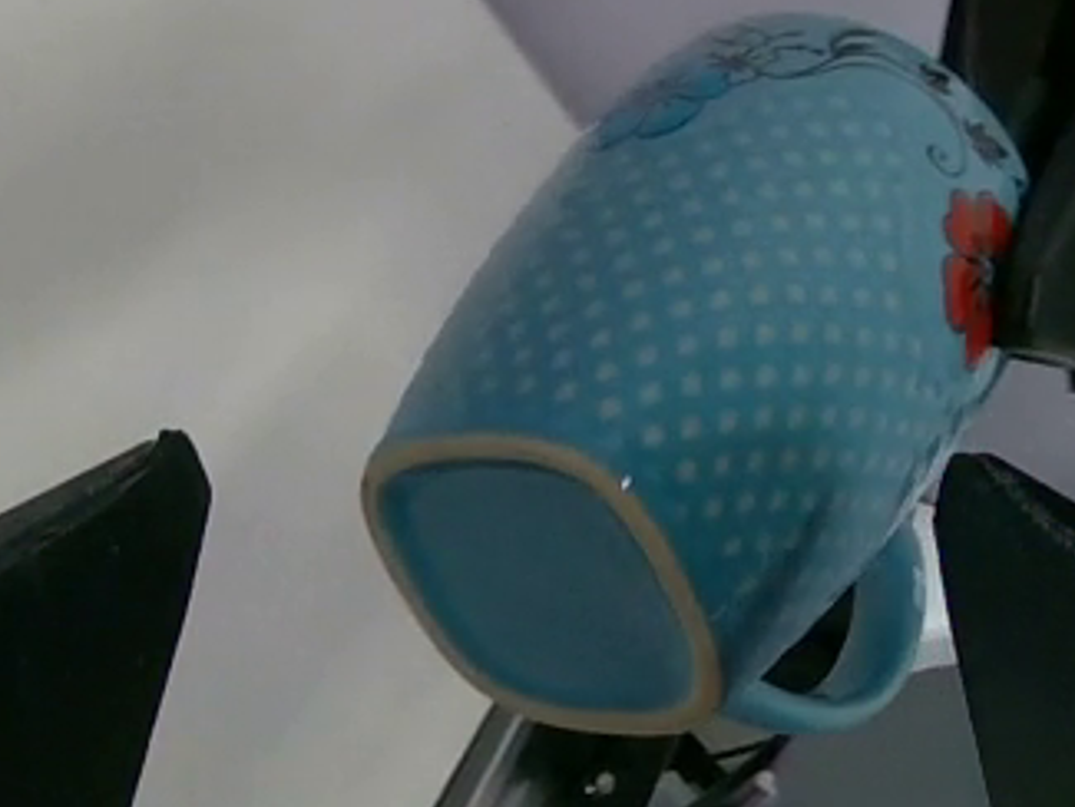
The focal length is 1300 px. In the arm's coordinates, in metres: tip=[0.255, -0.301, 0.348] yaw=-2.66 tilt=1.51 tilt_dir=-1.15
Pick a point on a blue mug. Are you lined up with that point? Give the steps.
Blue mug: pixel (676, 424)
Going straight down, the gripper lands at: (546, 482)
Offset right in the image: about 0.010 m
Offset up in the image: about 0.007 m
Image right, in the arm's axes = (cos(yaw), sin(yaw)) = (cos(-2.66), sin(-2.66)) = (-0.886, -0.463)
Image up, in the arm's axes = (-sin(yaw), cos(yaw)) = (0.463, -0.886)
Move = offset right * image right + offset up * image up = 0.010 * (-0.886, -0.463) + 0.007 * (0.463, -0.886) = (-0.006, -0.011) m
Goal = tip + move = (0.255, -0.301) + (-0.006, -0.011) = (0.249, -0.312) m
Distance to move = sqrt((-0.006)^2 + (-0.011)^2) = 0.013 m
Lined up (within 0.02 m)? 0.013 < 0.02, so yes
